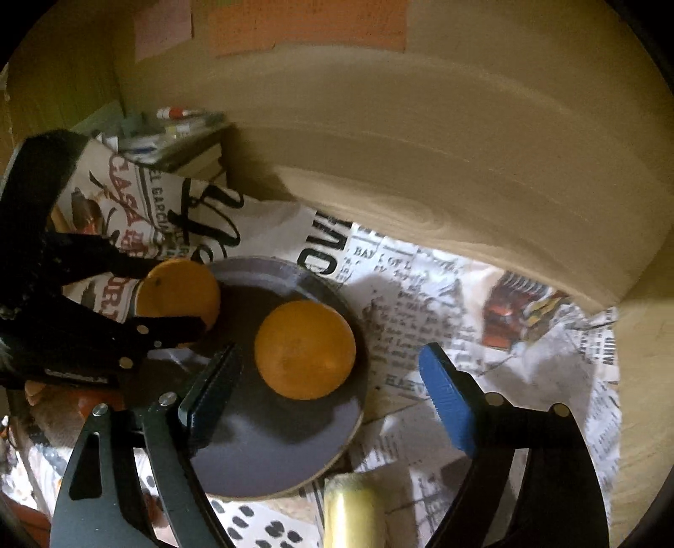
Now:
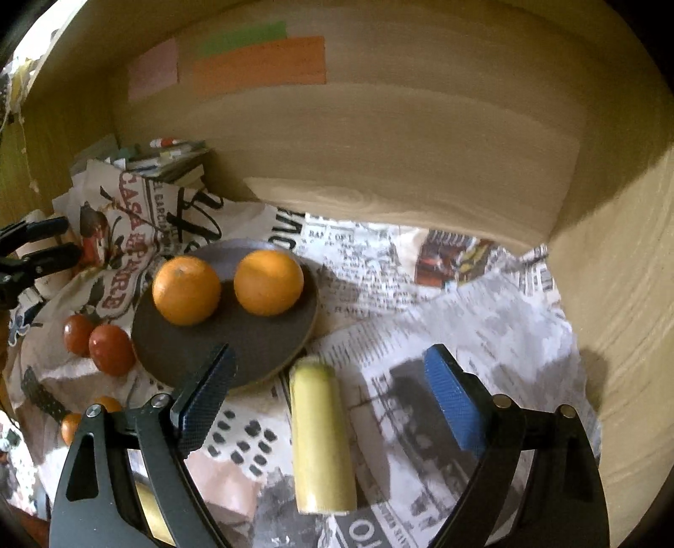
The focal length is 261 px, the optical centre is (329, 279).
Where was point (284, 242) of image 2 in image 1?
[323, 259]
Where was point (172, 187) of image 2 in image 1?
[174, 178]
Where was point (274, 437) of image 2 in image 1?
[299, 539]
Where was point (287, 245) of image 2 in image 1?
[326, 264]
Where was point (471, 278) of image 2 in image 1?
[537, 335]
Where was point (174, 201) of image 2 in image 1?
[177, 196]
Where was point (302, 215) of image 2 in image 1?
[348, 225]
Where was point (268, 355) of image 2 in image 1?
[297, 453]
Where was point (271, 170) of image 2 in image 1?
[311, 161]
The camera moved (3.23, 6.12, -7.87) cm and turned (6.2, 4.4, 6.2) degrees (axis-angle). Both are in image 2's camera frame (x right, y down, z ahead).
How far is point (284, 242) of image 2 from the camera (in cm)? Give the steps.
Same point in image 1: (323, 259)
Lens distortion: small
With the camera's turn undone = (323, 259) rotated by (-6.2, -4.4, -6.2) degrees = (302, 289)
Shift in y = 289 − 242 = 47 px
Pixels from centre = 289 − 279 = 10 px
Depth = (focal length × move down − pixels from centre × move ahead) ÷ shift = (261 × 6.12 − 10 × (-7.87)) ÷ 47 = (1597.32 − (-78.7)) ÷ 47 = 1676.02 ÷ 47 = 35.7 cm
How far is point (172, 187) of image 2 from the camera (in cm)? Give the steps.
Same point in image 1: (174, 178)
Lens distortion: too large to triangulate
Depth ≈ 27.6 cm
